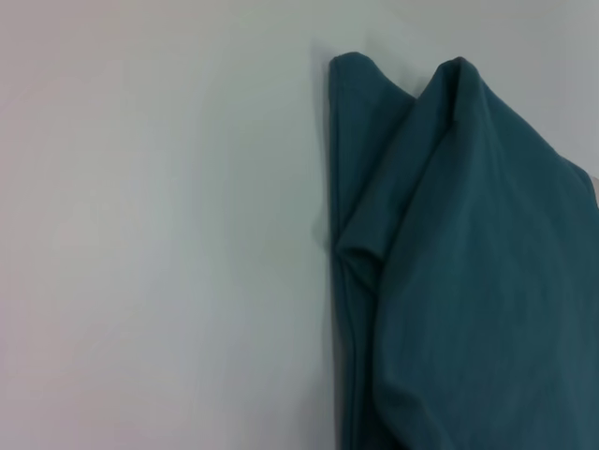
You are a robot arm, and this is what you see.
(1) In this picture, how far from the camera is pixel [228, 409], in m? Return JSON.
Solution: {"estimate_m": 0.192}
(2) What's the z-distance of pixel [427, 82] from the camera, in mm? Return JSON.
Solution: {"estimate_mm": 346}
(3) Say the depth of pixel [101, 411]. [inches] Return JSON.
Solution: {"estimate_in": 6.6}
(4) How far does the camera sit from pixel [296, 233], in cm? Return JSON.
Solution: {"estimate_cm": 23.8}
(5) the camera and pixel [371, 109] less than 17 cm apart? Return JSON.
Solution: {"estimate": false}
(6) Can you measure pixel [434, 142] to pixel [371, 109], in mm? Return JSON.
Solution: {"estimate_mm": 37}
